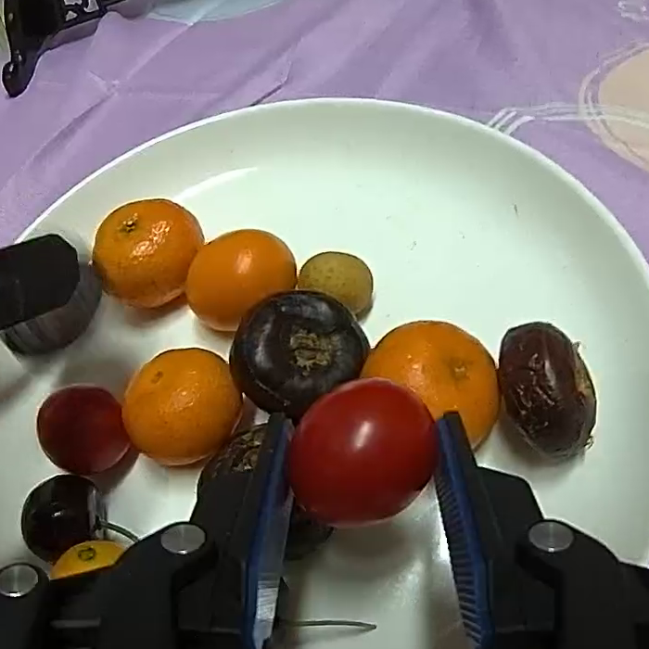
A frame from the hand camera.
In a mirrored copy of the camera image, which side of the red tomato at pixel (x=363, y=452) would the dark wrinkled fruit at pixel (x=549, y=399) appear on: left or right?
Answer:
left
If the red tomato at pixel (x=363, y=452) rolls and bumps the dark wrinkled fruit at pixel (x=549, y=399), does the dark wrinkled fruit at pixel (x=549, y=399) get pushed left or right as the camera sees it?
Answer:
right
